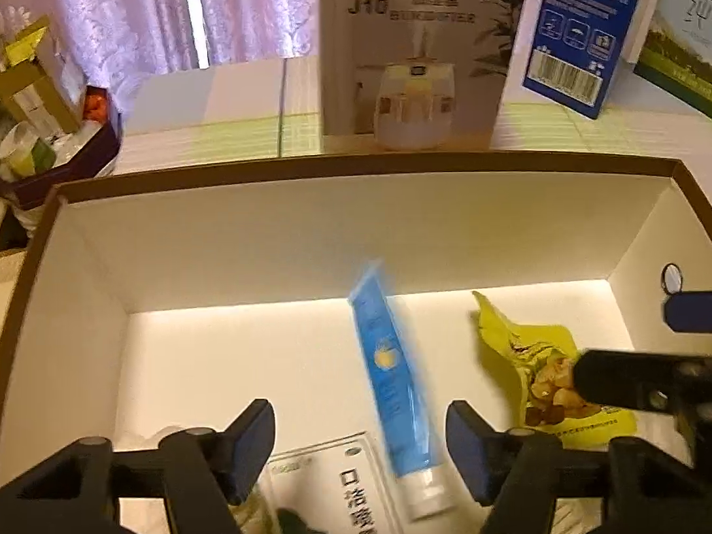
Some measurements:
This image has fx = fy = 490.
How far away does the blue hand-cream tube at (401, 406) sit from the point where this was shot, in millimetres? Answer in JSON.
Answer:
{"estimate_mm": 259}
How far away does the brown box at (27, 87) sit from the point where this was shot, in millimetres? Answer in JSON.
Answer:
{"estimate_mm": 640}
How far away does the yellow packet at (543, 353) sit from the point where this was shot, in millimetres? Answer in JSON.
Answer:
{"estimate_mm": 251}
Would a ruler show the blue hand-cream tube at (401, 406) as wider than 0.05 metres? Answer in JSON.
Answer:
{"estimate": false}
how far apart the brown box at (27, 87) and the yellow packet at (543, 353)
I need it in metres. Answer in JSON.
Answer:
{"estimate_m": 0.867}
